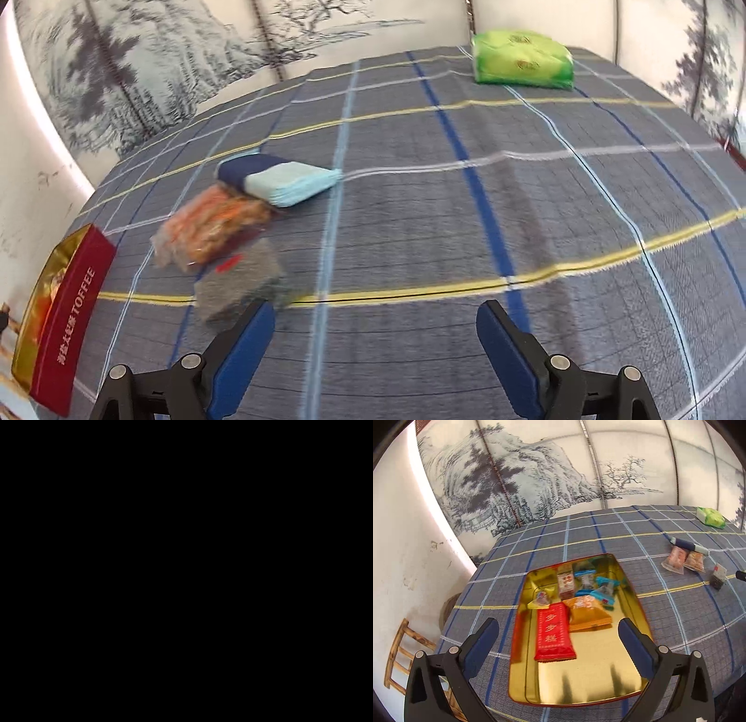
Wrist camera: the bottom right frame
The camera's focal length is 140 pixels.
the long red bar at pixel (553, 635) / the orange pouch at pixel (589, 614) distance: 2.4 inches.
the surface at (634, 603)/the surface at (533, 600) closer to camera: The surface at (634, 603).
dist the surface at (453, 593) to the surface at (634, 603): 42.6 inches.
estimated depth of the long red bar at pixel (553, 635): 8.2 inches.
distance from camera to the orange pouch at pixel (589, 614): 8.2 inches.
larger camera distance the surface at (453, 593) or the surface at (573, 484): The surface at (453, 593).
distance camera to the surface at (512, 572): 15.7 inches.
